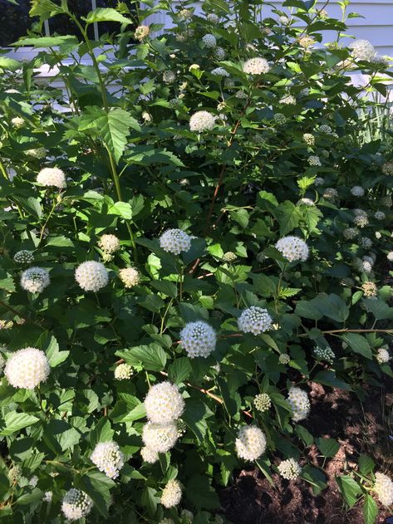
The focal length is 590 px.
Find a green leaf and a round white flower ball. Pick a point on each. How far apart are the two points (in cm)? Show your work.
Green leaf: pixel (110, 127), depth ≈ 73.3 cm
Round white flower ball: pixel (27, 368), depth ≈ 68.3 cm
Offset in the image plane ≈ 30.3 cm
Depth offset = 73.3 - 68.3 = 5.0 cm
Total distance = √(offset in the image plane² + depth offset²) = √(30.3² + 5.0²) = 30.7 cm
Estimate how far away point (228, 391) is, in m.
0.755
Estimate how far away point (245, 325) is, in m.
0.709
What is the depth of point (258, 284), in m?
0.792
